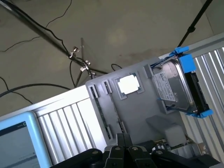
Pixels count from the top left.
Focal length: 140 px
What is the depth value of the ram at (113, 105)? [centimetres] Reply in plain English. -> Along the camera's viewing axis, the ram at (113, 105) is 35.2 cm out.
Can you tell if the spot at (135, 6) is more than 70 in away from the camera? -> no
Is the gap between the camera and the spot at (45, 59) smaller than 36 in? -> no
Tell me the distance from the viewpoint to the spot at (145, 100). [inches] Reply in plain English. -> In this image, the depth of the spot at (145, 100) is roughly 14.1 in.
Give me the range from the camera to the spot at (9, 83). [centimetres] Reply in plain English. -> The depth of the spot at (9, 83) is 122.2 cm.
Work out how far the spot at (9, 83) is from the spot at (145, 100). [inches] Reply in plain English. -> A string stretched from the spot at (9, 83) to the spot at (145, 100) would measure 52.1 in.
